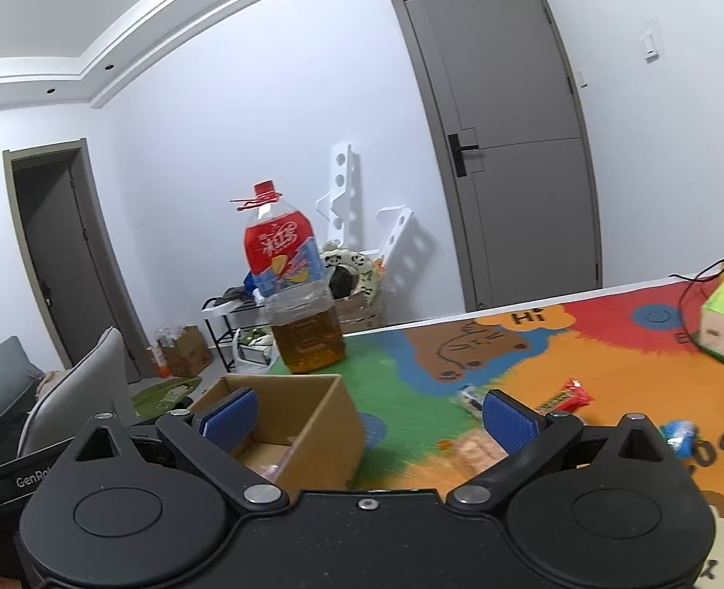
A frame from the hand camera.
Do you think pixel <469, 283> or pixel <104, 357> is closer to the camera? Looks like pixel <104, 357>.
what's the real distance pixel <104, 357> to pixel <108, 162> Straight line: 2.60 meters.
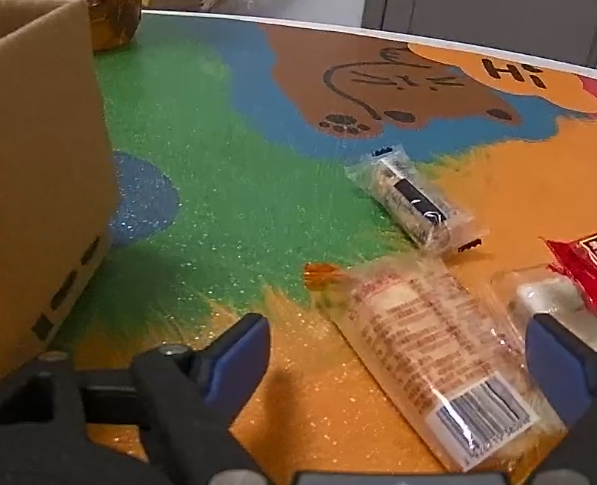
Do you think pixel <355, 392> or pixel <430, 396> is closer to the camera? Looks like pixel <430, 396>.
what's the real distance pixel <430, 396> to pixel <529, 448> Straight line: 0.03 meters.
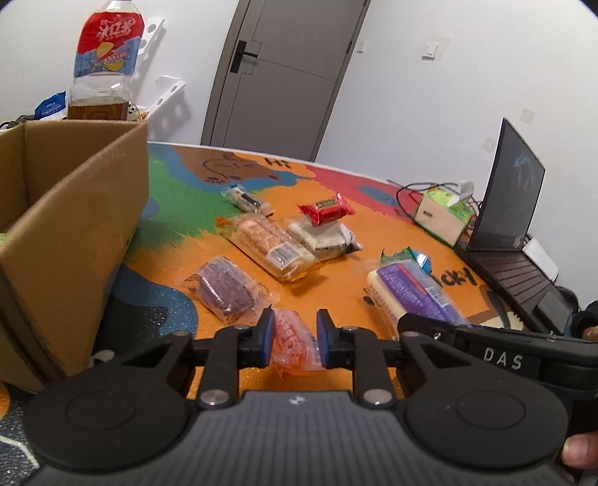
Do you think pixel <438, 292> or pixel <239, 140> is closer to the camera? Looks like pixel <438, 292>.
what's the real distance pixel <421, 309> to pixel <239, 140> Straight line: 1.91 meters.
